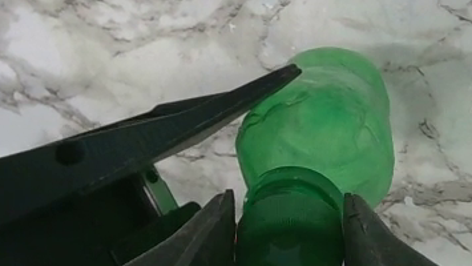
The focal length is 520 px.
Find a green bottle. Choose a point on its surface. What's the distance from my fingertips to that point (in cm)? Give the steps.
Where the fingertips would meet: pixel (290, 207), depth ≈ 14.9 cm
Green bottle: pixel (314, 142), depth ≈ 18.0 cm
Ahead = object depth − fingertip depth = 18.0 − 14.9 = 3.1 cm
Right of the fingertips ≈ 0.7 cm
Down from the fingertips ≈ -1.8 cm
Straight-line distance = √(ahead² + right² + down²) = √(3.1² + 0.7² + (-1.8)²) = 3.7 cm
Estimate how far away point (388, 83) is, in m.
0.316
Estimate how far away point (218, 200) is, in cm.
13.7
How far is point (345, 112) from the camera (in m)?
0.187
